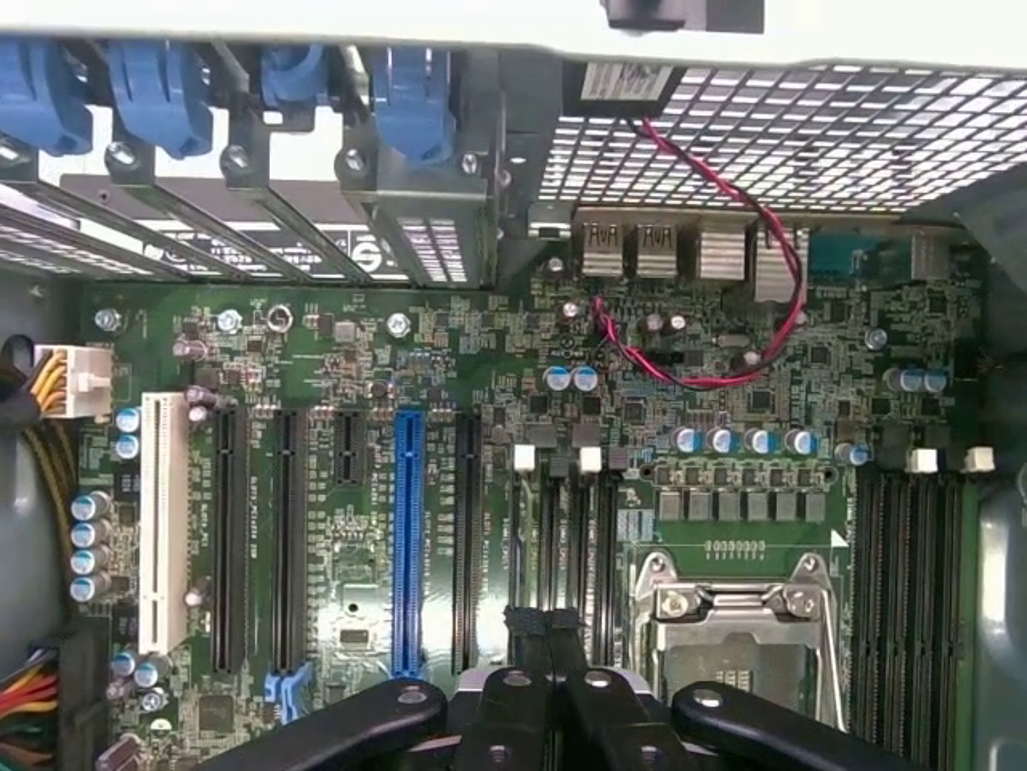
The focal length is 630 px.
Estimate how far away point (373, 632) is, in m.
0.225
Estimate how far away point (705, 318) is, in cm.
22.8
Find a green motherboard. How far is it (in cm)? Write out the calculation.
Location: (326, 378)
Edge pixels: (190, 502), (975, 500)
Size in pixels = √((975 - 190)² + (502 - 500)²) = 785 px
True size ≈ 28.5 cm
Distance from the camera = focal length × true size / size in pixels = 630 × 28.5 / 785 = 22.9 cm
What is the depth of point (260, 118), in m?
0.113
